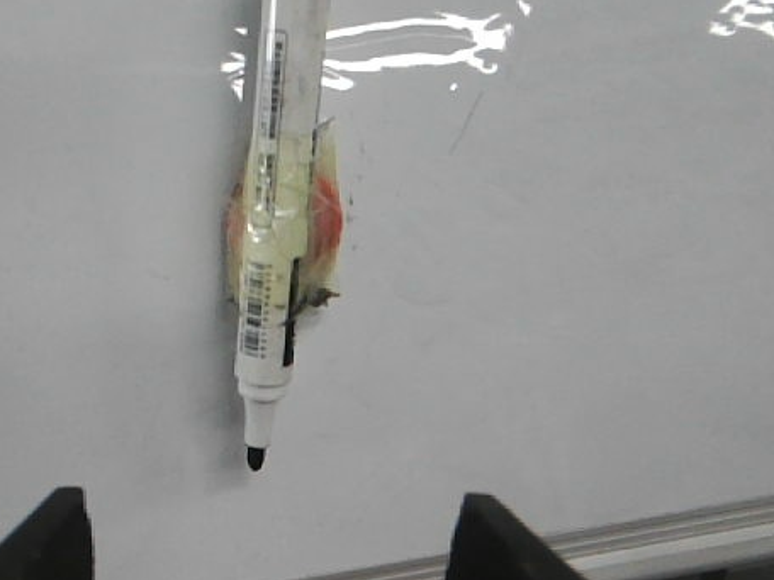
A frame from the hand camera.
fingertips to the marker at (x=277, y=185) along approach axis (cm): 9.5
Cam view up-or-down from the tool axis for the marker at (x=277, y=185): up
